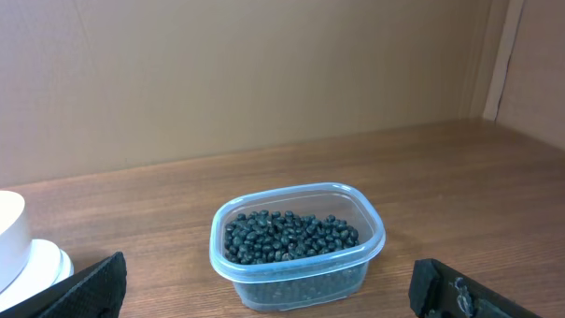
camera-to-pixel column 76, row 267 distance	364mm
pixel column 143, row 212 depth	461mm
d(pixel column 233, row 213, pixel column 176, row 21)	384mm
closer one (pixel column 287, row 126, pixel column 233, row 213)	pixel column 233, row 213
